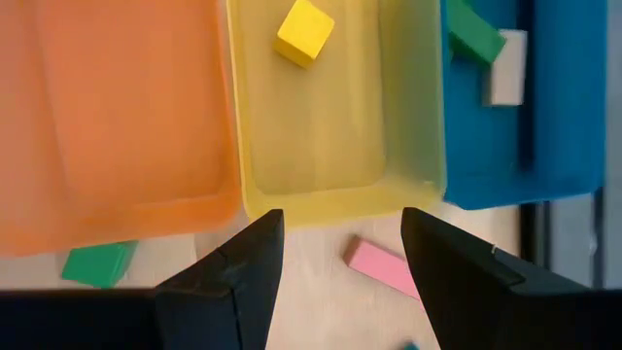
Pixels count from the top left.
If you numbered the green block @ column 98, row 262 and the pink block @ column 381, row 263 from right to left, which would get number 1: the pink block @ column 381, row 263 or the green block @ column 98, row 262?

the pink block

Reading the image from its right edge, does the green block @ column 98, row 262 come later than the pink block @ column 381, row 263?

yes

